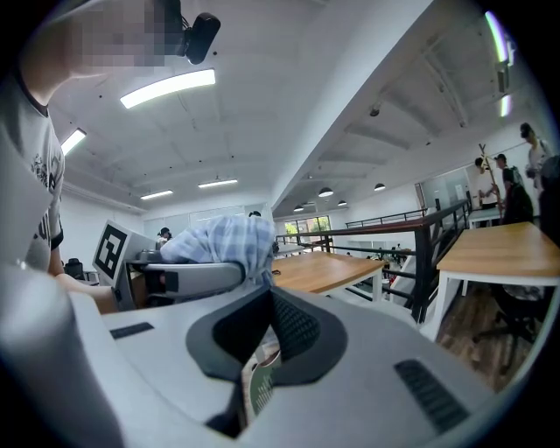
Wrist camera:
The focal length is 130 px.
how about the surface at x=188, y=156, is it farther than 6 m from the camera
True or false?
False.

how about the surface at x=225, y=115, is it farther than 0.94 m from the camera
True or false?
True.

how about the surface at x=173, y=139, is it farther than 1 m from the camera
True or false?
True.

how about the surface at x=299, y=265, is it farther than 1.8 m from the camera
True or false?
False.

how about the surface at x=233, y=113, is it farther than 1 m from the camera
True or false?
True.

